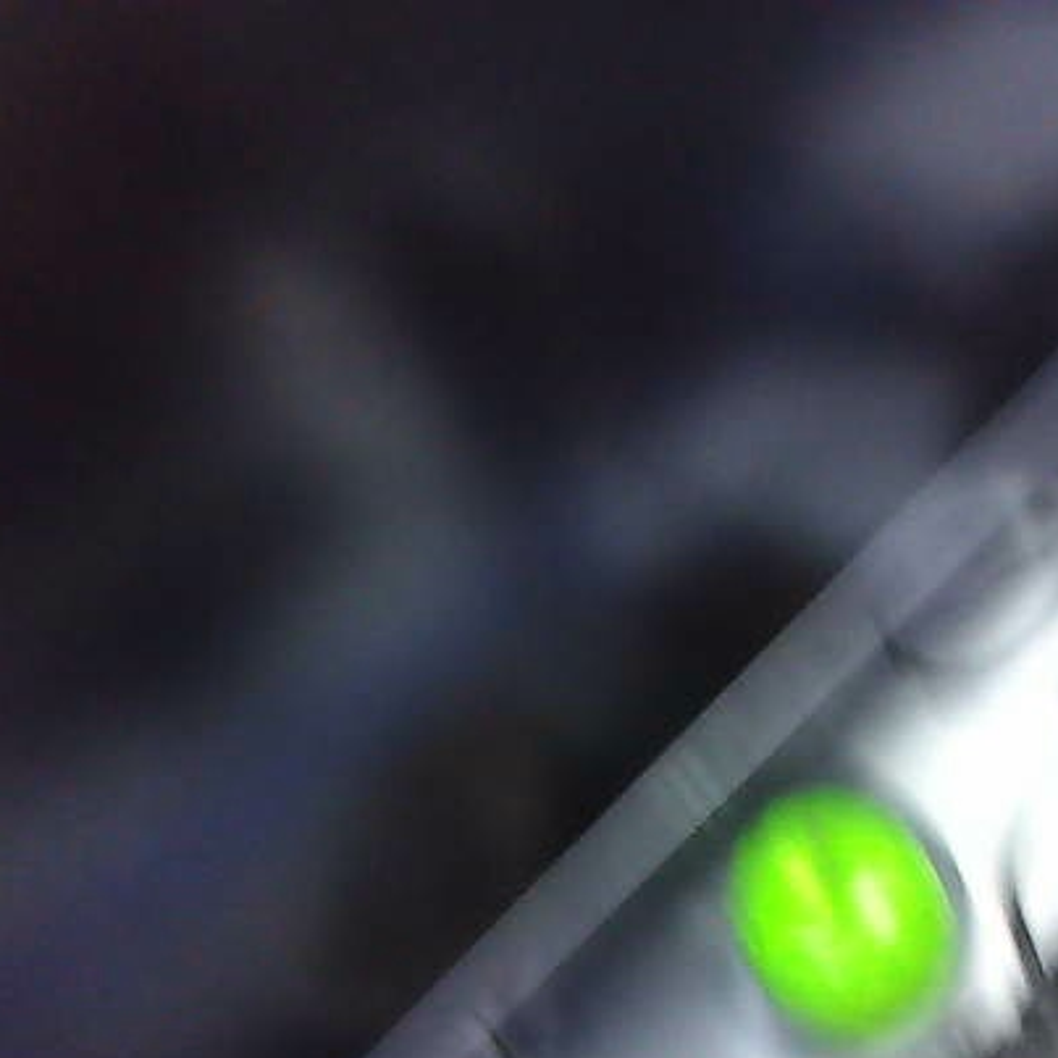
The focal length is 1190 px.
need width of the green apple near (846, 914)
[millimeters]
79 millimeters
